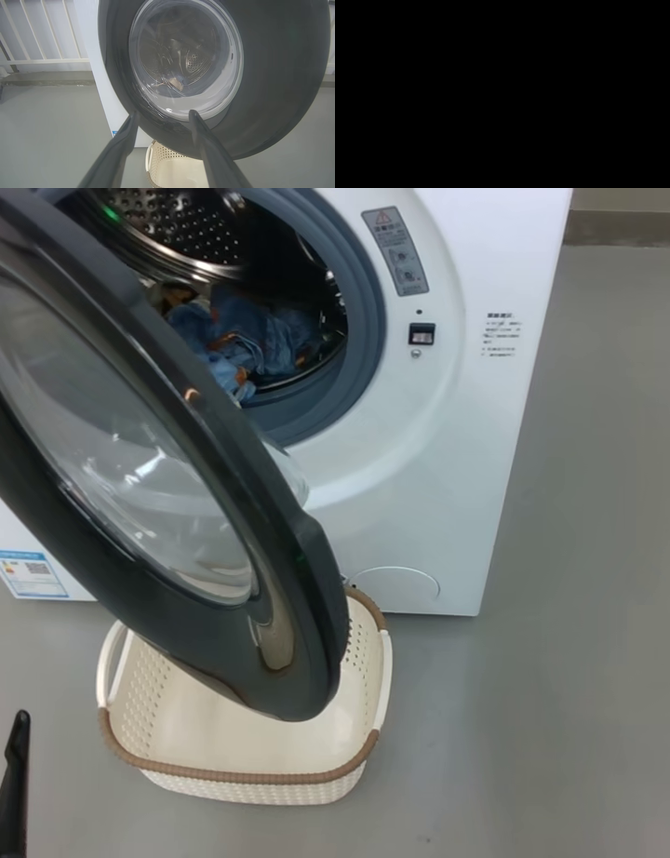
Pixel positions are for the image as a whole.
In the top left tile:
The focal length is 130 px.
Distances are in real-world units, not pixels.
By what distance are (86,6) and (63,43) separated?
102.4cm

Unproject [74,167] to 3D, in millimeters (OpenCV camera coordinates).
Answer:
(-430, 306, 567)

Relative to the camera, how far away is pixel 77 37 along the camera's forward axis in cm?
103.9

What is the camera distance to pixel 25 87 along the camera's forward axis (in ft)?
3.95

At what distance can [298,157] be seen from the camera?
2.021 ft

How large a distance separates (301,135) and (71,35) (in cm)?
183.1

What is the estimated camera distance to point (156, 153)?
55.0 centimetres

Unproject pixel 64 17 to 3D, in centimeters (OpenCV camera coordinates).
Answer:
(-81.6, -66.2, 96.1)

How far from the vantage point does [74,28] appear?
1.00m

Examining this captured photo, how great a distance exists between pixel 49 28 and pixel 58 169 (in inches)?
44.29

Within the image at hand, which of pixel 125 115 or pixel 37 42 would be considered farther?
pixel 37 42

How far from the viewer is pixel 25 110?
2.941ft

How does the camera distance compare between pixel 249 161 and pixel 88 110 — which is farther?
pixel 88 110

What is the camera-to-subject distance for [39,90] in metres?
1.16

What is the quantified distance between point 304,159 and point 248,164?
31.5 centimetres

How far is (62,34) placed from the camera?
1030mm

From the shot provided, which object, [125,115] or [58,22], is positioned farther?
[58,22]
